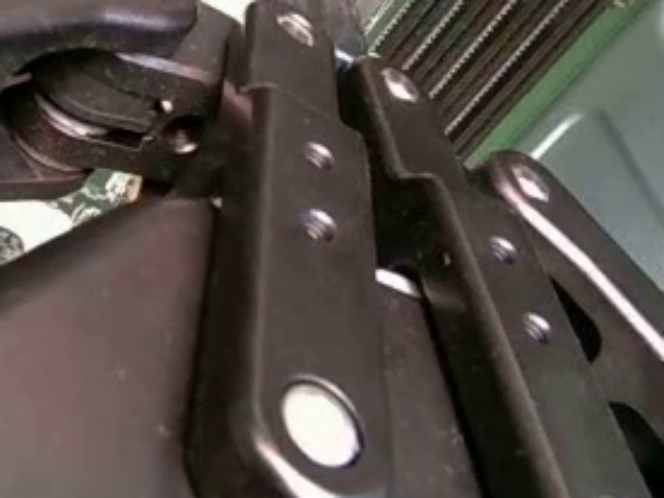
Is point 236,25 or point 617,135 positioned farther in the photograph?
point 617,135

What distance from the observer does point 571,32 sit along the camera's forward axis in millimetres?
227

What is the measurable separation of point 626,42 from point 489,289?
0.510 ft

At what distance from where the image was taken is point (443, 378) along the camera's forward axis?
0.304 feet

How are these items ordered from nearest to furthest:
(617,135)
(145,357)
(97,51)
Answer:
(145,357) → (97,51) → (617,135)

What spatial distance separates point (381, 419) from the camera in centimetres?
7.5

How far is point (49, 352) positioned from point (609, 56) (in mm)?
195

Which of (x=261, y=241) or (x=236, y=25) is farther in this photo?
(x=236, y=25)

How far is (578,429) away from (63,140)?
6.5cm

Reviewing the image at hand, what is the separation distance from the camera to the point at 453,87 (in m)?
0.236

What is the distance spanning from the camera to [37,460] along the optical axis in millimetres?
62

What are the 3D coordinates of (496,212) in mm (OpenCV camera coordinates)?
(18, -4, 111)

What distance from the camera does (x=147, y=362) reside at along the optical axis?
0.074 meters

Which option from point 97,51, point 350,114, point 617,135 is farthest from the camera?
point 617,135

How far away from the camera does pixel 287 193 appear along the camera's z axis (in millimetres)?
90

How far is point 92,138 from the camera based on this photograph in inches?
4.45

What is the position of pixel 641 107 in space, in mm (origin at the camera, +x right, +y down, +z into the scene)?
(68, -32, 219)

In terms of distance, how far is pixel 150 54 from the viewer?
0.364ft

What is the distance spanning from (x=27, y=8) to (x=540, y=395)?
0.202ft

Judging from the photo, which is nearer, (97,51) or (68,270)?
(68,270)

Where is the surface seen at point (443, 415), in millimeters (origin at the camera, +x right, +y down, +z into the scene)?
(10, 14, 89)

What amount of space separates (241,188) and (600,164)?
0.502 ft

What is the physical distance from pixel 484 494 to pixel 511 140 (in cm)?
17.5
